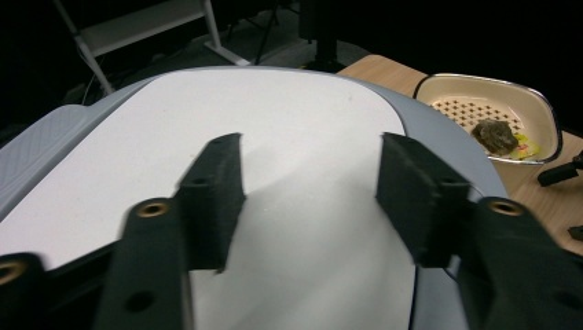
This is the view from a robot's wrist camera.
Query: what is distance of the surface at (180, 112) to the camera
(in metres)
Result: Maybe 0.149 m.
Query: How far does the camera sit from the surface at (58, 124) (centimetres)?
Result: Estimated at 14.7 cm.
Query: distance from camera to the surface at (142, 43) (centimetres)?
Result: 191.5 cm or so.
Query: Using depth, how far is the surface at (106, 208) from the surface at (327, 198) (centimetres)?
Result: It's about 7.6 cm.
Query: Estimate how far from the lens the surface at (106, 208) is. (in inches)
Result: Around 3.8 in.
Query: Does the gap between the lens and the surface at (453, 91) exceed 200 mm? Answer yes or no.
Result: yes
